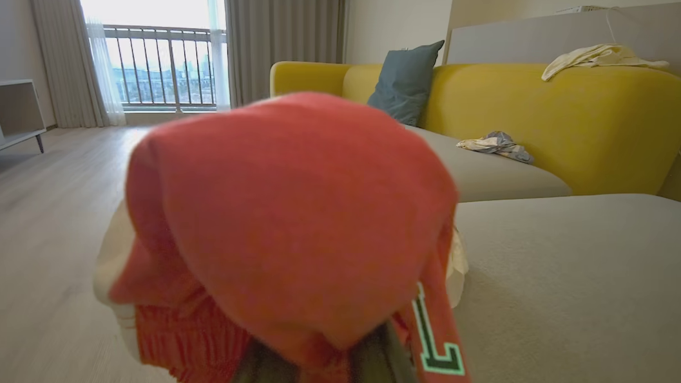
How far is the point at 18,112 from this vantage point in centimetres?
170.6

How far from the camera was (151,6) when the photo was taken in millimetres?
2955

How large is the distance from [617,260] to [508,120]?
2.676 ft

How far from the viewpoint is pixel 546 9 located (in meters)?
1.628

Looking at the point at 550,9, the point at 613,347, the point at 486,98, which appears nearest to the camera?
the point at 613,347

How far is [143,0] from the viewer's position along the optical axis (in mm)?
2915

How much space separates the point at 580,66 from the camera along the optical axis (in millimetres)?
1029

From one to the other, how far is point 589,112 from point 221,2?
10.854 ft

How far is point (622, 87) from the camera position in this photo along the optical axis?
882mm

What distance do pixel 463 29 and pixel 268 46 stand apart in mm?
2165

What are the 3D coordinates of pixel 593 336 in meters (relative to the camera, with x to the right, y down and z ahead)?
(0.255, 0.147, 0.327)

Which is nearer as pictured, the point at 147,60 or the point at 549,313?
the point at 549,313

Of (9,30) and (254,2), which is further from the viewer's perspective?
(254,2)

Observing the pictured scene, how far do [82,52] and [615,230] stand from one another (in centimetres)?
367.8

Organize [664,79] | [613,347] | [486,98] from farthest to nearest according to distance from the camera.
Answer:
[486,98] > [664,79] > [613,347]

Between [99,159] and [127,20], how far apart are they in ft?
6.006

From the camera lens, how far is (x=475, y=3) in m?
1.931

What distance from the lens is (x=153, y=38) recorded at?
303.7cm

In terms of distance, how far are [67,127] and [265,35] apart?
207.0 cm

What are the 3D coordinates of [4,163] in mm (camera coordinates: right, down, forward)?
(-2035, -174, 1755)

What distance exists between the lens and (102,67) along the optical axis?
2774mm

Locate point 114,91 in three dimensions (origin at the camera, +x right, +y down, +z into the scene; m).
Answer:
(-2.163, -0.957, 2.903)
